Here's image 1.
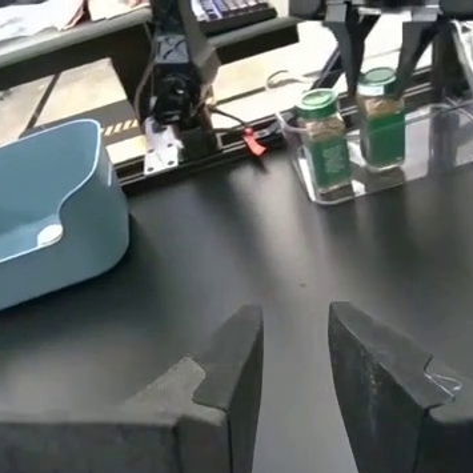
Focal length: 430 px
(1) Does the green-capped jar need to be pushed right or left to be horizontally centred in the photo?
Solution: left
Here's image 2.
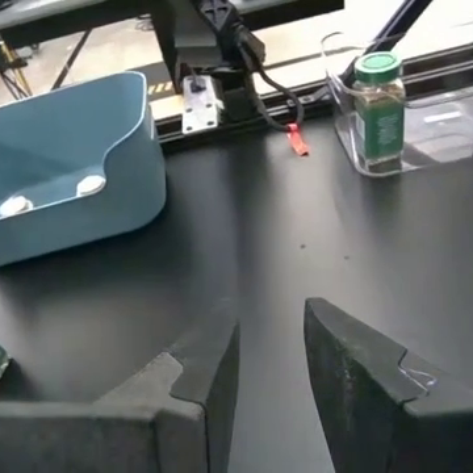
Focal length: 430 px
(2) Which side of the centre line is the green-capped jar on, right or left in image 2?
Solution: right
